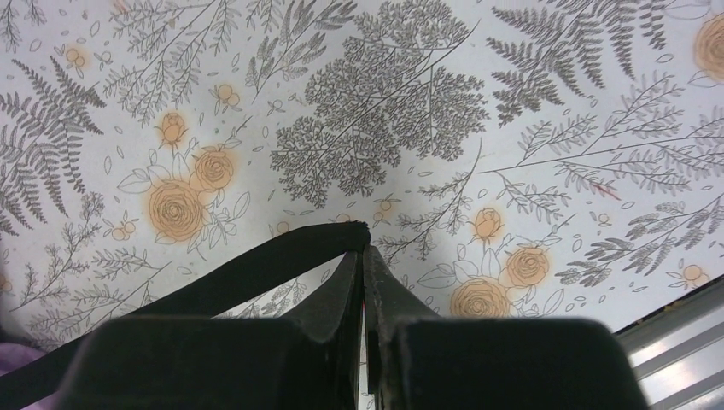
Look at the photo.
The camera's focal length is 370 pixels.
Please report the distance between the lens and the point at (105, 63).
roughly 24.7 cm

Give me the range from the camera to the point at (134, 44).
roughly 24.4 cm

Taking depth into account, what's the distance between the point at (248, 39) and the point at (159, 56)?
roughly 6.2 cm

